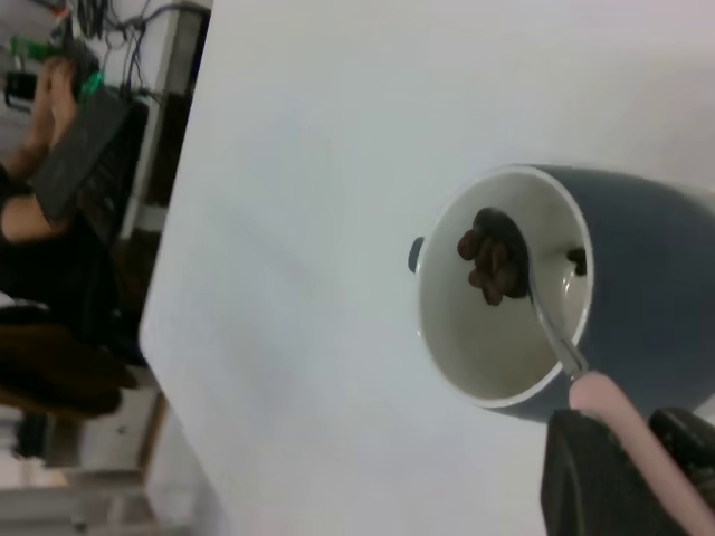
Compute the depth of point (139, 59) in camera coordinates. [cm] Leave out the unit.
122.4
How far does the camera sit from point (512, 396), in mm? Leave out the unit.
205
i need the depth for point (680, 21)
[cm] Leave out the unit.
26.8
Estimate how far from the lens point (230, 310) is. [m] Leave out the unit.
0.593
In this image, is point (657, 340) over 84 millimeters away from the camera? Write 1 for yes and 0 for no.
1
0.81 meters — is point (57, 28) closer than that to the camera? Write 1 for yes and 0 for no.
0
